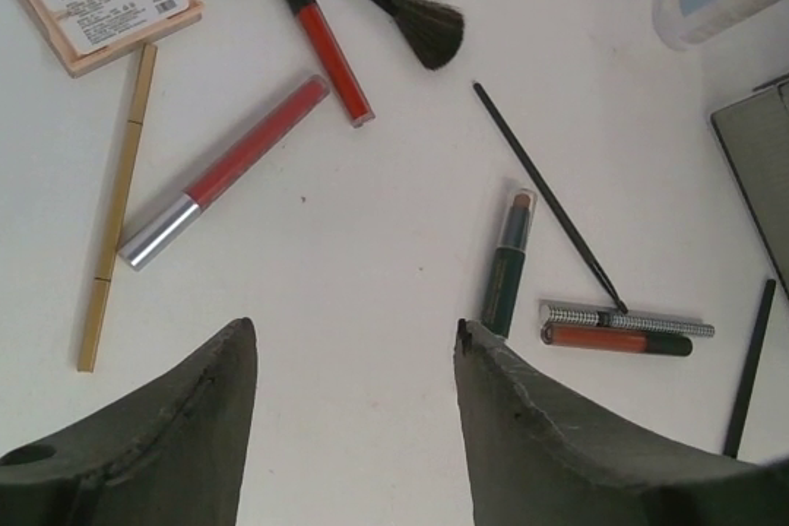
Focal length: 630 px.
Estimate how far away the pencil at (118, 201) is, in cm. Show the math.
Actual span ≈ 15.3 cm
Edges: (84, 372), (150, 44)
Apparent span = √((150 − 84)² + (372 − 44)²) = 335 px
Depth = focal length × actual span ÷ apparent span = 630 × 15.3 ÷ 335 = 28.8 cm
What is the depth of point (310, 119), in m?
0.324
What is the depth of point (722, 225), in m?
0.425
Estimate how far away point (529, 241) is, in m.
0.364
